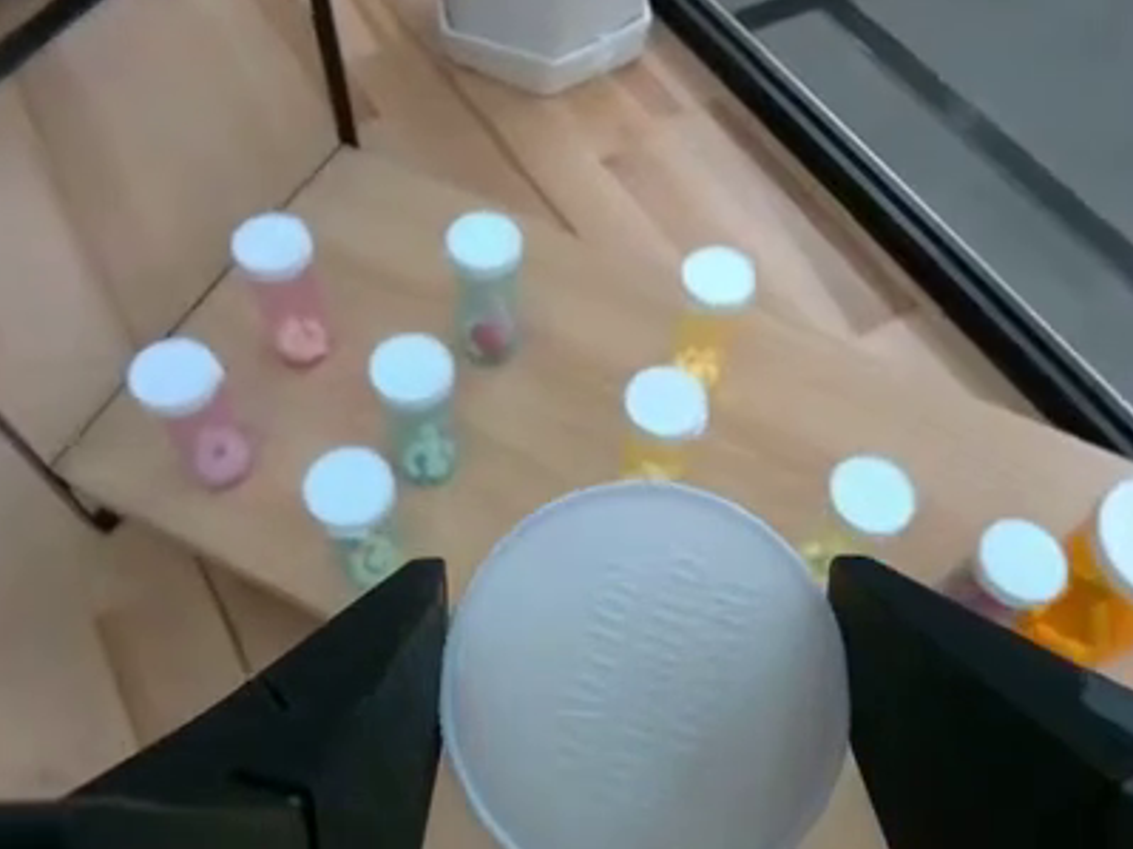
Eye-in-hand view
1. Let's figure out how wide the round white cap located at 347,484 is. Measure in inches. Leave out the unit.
1.0
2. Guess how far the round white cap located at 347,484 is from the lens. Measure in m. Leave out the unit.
0.270
